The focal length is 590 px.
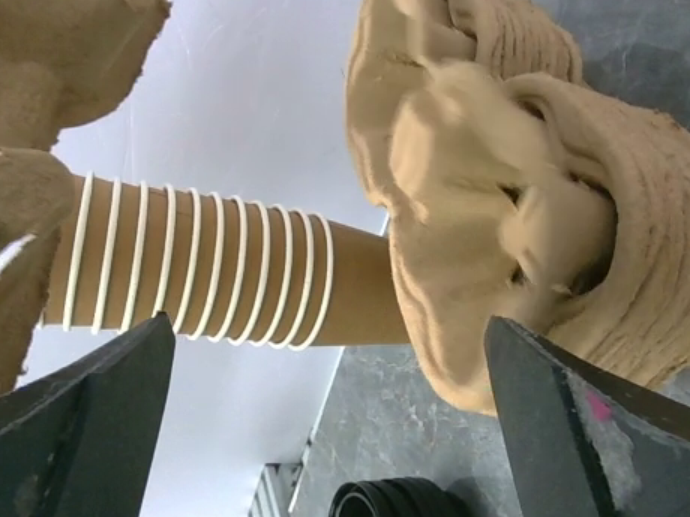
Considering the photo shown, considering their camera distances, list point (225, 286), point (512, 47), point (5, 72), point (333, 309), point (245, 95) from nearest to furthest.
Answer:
point (5, 72) → point (512, 47) → point (225, 286) → point (333, 309) → point (245, 95)

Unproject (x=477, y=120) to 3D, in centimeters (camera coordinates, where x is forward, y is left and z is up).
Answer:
(16.6, -3.8, 3.9)

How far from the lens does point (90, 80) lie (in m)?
0.169

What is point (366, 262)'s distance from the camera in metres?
0.358

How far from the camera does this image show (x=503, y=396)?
0.136 metres

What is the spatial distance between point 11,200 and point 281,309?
229 mm

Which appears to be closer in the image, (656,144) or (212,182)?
(656,144)

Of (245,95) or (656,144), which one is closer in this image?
(656,144)

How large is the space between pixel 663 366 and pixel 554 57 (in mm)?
133

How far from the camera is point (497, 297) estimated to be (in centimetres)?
18.2

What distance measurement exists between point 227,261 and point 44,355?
1.003 feet

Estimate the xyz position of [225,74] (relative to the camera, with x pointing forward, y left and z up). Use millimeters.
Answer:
(468, 96, 149)

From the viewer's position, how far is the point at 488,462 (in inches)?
12.93

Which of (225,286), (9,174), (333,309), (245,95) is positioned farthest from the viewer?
(245,95)

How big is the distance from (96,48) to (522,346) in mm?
138

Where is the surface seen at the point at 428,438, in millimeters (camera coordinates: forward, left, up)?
(386, -54, -118)

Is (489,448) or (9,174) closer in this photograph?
(9,174)

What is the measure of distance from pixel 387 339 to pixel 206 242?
0.142m

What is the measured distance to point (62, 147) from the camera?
45.4 cm

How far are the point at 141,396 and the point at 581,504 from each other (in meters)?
0.087

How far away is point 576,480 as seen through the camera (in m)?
0.096

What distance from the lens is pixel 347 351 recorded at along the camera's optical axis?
1.702 ft

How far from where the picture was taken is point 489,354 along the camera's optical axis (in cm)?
14.8
